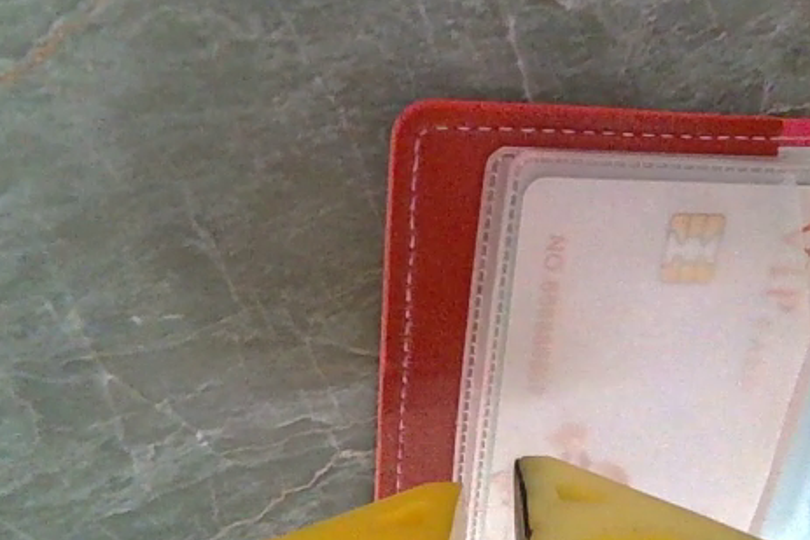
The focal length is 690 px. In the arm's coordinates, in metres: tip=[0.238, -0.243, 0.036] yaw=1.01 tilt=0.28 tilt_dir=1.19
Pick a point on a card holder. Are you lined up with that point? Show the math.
Card holder: pixel (429, 290)
Going straight down, the gripper lands at: (455, 403)
Offset right in the picture ≈ -0.003 m
Offset up in the picture ≈ 0.020 m
Picture right, in the arm's axes = (cos(yaw), sin(yaw)) = (cos(1.01), sin(1.01)) = (0.532, 0.847)
Picture up, in the arm's axes = (-sin(yaw), cos(yaw)) = (-0.847, 0.532)
Move = offset right × picture right + offset up × picture up = -0.003 × (0.532, 0.847) + 0.020 × (-0.847, 0.532) = (-0.019, 0.008) m
New position = tip + move = (0.238, -0.243) + (-0.019, 0.008) = (0.219, -0.235) m
Length of the move = √((-0.019)² + 0.008²) = 0.021 m
Lined up (within 0.02 m)? 0.021 ≥ 0.02, so no
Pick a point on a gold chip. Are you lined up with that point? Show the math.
Gold chip: pixel (693, 247)
Going straight down, the gripper lands at: (455, 403)
Offset right in the picture ≈ 0.039 m
Offset up in the picture ≈ 0.024 m
Picture right, in the arm's axes = (cos(yaw), sin(yaw)) = (cos(1.01), sin(1.01)) = (0.532, 0.847)
Picture up, in the arm's axes = (-sin(yaw), cos(yaw)) = (-0.847, 0.532)
Move = offset right × picture right + offset up × picture up = 0.039 × (0.532, 0.847) + 0.024 × (-0.847, 0.532) = (0.000, 0.046) m
New position = tip + move = (0.238, -0.243) + (0.000, 0.046) = (0.238, -0.197) m
Length of the move = √(0.000² + 0.046²) = 0.046 m
Lined up (within 0.02 m)? 0.046 ≥ 0.02, so no
